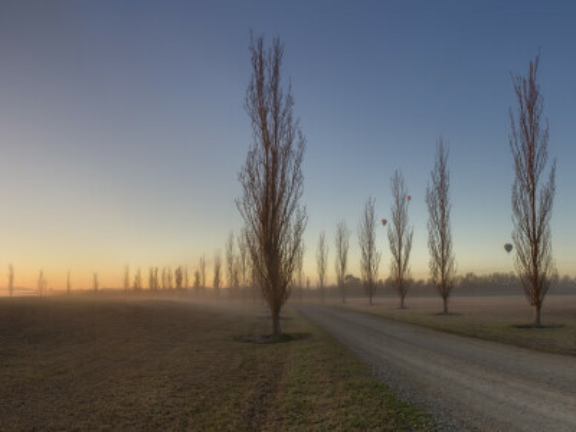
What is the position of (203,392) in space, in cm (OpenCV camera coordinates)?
(-188, 404, 1079)

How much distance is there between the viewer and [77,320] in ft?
99.8

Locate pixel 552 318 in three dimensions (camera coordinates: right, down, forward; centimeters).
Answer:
(1801, 701, 3080)

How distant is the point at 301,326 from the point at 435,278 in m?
18.5

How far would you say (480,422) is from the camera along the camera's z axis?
7832 millimetres

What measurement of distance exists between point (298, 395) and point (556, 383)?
6083mm

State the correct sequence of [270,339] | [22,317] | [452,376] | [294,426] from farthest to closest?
[22,317], [270,339], [452,376], [294,426]

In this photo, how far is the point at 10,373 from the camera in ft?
46.3

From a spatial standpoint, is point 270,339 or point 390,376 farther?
point 270,339

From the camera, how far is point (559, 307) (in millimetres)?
45358

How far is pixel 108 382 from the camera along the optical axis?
12.3m

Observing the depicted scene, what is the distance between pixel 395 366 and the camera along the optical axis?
13.5 metres

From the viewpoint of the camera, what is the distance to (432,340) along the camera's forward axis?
64.5 feet

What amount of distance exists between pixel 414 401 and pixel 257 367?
224 inches

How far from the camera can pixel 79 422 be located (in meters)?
8.74

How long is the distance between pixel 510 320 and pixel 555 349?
14.5m

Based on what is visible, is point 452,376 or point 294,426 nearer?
point 294,426

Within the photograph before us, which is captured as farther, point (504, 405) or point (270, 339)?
point (270, 339)

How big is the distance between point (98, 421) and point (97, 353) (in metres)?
9.88

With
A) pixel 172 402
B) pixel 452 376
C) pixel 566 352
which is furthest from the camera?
pixel 566 352

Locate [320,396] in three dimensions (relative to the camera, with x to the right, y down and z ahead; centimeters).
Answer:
(73, 388, 1000)

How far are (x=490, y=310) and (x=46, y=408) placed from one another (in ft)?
134

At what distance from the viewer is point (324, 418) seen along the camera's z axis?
841 centimetres
